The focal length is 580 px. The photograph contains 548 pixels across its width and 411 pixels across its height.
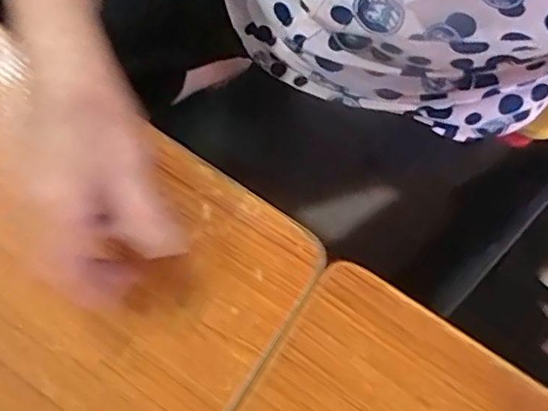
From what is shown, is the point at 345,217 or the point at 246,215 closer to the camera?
the point at 246,215

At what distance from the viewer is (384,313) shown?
0.37 m

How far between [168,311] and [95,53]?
16.9cm

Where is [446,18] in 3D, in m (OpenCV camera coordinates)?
(0.094, -0.102, 0.316)

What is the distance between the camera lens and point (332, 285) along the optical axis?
14.76 inches

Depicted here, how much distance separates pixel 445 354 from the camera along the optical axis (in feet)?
1.22

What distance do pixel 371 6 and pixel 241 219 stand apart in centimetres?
15.3

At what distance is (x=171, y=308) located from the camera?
37.5cm

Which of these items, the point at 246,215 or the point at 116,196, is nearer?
the point at 116,196

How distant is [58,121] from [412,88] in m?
0.25

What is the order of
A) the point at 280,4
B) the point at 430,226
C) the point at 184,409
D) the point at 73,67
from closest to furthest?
the point at 73,67, the point at 184,409, the point at 280,4, the point at 430,226

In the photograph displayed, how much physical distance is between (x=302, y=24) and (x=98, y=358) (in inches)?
10.21

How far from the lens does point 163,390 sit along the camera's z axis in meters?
0.37

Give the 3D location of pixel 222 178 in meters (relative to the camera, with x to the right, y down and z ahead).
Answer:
(-0.034, -0.018, 0.380)

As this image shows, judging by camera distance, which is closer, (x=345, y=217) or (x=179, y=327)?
(x=179, y=327)

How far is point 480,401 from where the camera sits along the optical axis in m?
0.37

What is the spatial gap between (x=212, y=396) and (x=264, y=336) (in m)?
0.05

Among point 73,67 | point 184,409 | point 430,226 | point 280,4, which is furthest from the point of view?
point 430,226

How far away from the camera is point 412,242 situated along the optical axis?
35.75 inches

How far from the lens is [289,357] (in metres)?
0.37

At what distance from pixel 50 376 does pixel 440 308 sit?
42.5 cm

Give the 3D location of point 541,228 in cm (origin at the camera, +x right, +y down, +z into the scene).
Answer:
(28.5, 2.3, 64.5)

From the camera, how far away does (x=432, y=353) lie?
1.220ft
